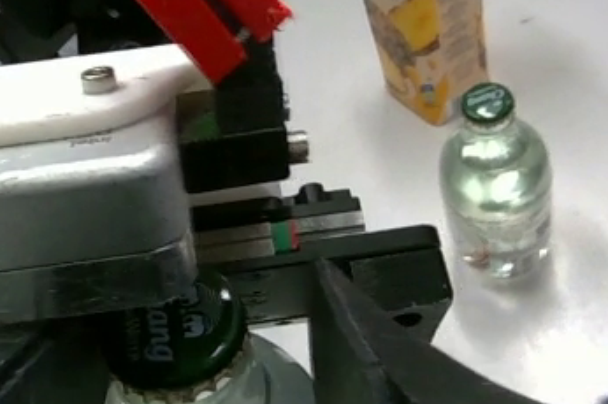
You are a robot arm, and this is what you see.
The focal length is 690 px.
the small bottle @ (496, 178) observed depth: 385 mm.
width of the small bottle @ (496, 178) in scene: 60 mm.
the green cap @ (176, 345) depth from viewpoint: 130 mm.
